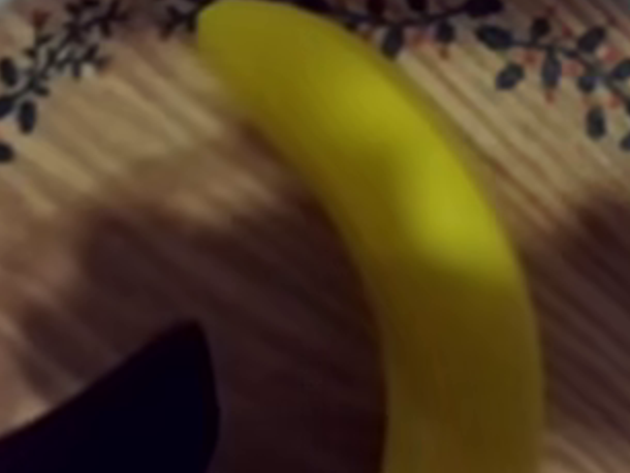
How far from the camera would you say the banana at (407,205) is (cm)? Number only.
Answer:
15
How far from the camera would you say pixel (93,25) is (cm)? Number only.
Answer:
17
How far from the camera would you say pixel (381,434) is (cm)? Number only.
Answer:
18
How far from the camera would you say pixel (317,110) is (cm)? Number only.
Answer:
15
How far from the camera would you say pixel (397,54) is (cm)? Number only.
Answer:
17
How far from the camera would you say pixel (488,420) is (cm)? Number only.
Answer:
15
